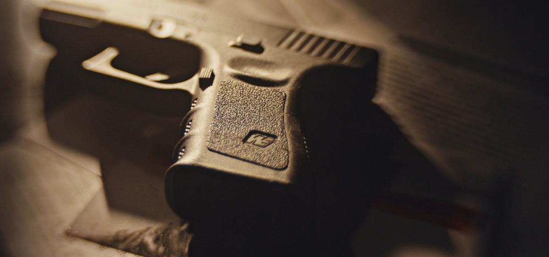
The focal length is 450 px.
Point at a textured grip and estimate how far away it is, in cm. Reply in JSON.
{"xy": [250, 124], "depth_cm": 20.3}
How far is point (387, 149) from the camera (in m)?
0.256
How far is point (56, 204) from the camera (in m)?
0.221
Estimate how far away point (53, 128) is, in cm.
25.3
